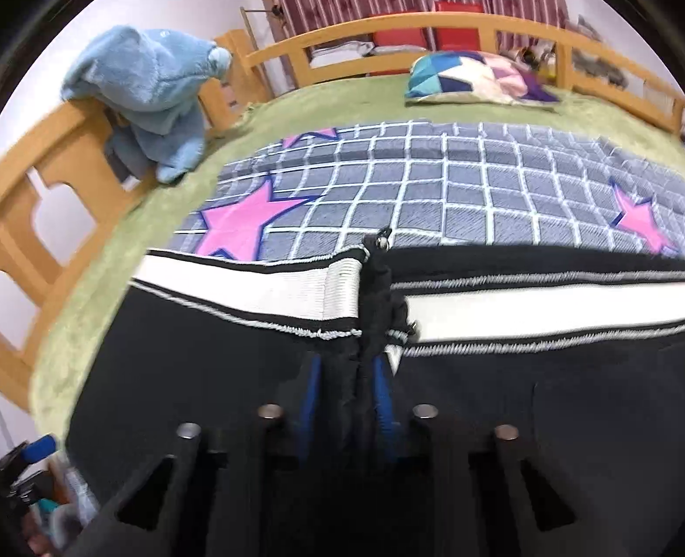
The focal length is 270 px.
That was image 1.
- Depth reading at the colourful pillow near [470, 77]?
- ~41.4 centimeters
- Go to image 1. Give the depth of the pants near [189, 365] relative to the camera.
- ~14.6 centimeters
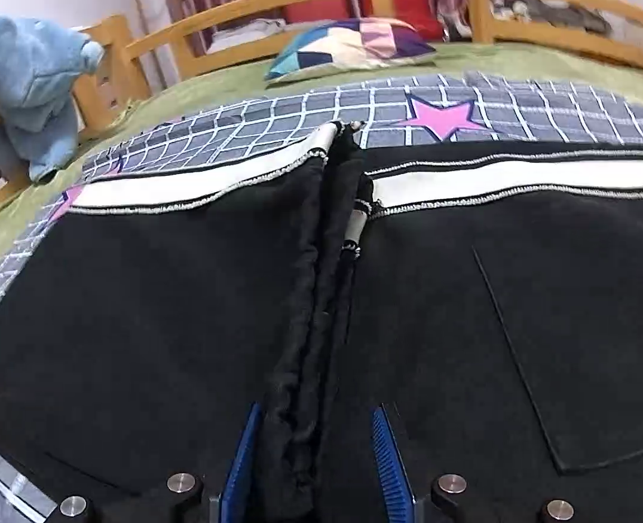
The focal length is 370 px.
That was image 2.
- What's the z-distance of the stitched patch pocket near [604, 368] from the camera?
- ~11.1 centimeters
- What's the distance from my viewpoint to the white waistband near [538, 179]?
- ~20.9 centimeters
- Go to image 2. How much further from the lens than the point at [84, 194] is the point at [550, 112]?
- ~4.9 centimeters
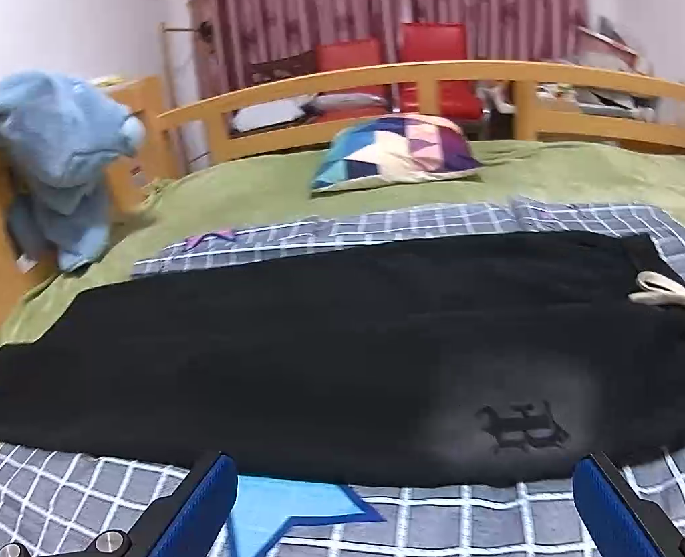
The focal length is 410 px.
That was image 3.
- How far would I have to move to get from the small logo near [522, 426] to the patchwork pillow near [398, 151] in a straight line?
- ~70.5 centimeters
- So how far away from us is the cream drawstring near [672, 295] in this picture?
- ~33.8 centimeters
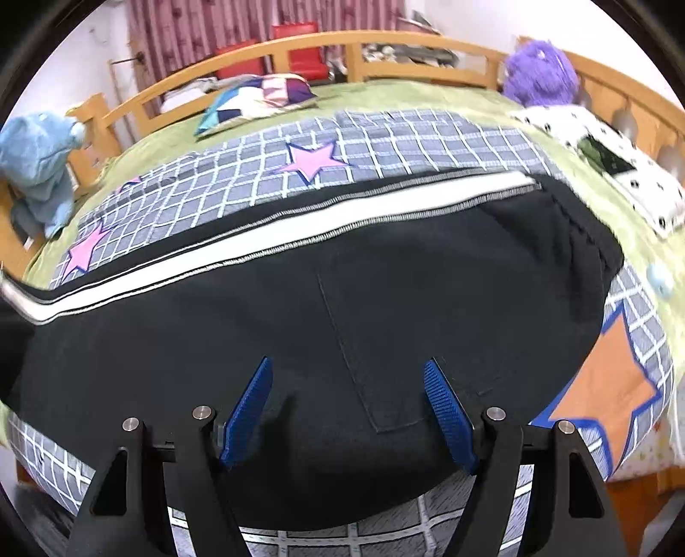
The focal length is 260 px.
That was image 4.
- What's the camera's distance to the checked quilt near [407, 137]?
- ~38.0 centimeters
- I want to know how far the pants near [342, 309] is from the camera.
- ~19.1 centimeters
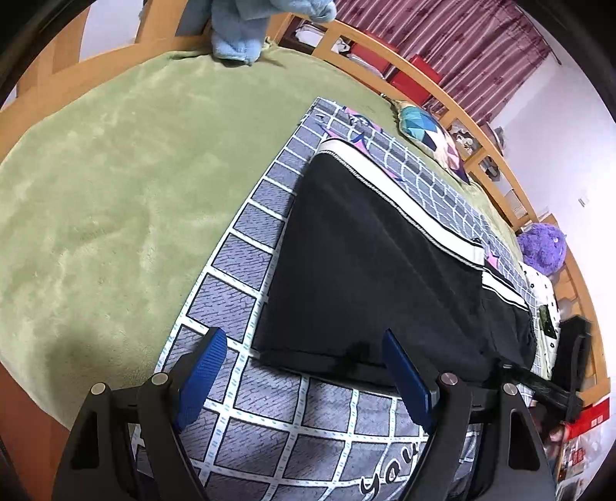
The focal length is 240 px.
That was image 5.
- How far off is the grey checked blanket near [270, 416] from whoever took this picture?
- ~11.7 centimeters
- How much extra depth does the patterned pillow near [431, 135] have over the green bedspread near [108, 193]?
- ~51.6 centimeters
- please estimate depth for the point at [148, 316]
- ~11.3 centimeters
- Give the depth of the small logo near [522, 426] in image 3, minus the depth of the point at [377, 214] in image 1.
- 4.2 centimeters
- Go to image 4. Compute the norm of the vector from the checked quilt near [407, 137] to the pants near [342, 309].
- ~34.5 centimeters
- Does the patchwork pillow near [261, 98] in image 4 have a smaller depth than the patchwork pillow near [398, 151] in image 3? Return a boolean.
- True
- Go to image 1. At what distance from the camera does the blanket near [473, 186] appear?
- ~23.2 centimeters
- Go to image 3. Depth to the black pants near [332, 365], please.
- ~36.8 centimeters
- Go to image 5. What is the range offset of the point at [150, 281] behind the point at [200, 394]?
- ~5.2 centimeters
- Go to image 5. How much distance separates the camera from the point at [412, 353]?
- ~8.6 centimeters
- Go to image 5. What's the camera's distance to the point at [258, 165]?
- ~22.9 centimeters
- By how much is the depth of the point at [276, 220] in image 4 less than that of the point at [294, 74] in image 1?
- 54.7 centimeters
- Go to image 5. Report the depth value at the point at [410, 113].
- ~67.5 centimeters
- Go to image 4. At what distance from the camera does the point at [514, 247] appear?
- ~19.7 centimeters
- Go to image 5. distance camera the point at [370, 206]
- ~23.1 centimeters
